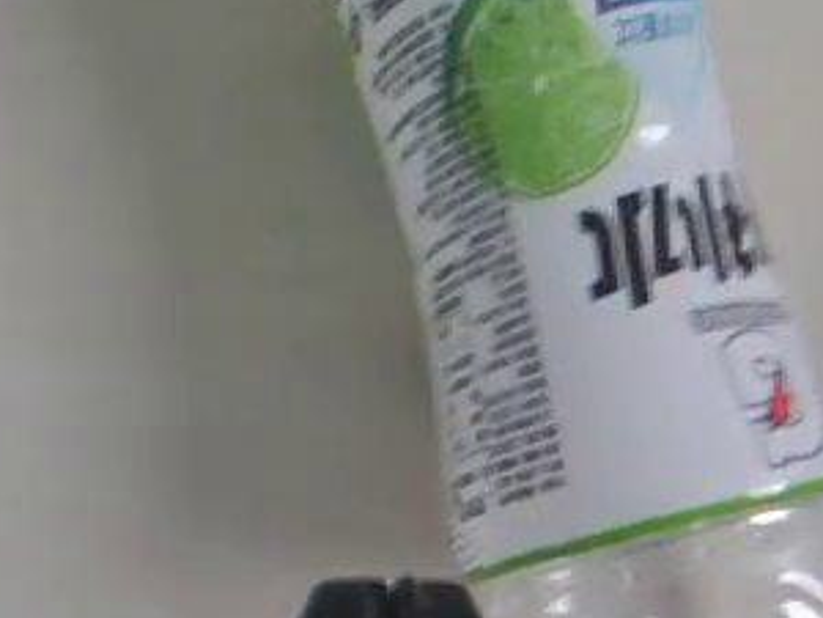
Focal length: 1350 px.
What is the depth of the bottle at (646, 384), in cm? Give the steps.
Actual size ≈ 6.0 cm
Edges: (443, 442), (802, 341)
Size in the image = √((802 - 443)² + (442 - 341)²) = 373 px
Depth = focal length × actual size / size in the image = 1350 × 6.0 / 373 = 21.7 cm
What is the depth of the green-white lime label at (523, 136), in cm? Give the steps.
Actual size ≈ 5.6 cm
Edges: (391, 169), (716, 88)
Size in the image = √((716 - 391)² + (169 - 88)²) = 335 px
Depth = focal length × actual size / size in the image = 1350 × 5.6 / 335 = 22.6 cm
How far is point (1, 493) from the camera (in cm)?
26.3
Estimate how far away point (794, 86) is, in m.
0.288
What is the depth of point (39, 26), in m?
0.287
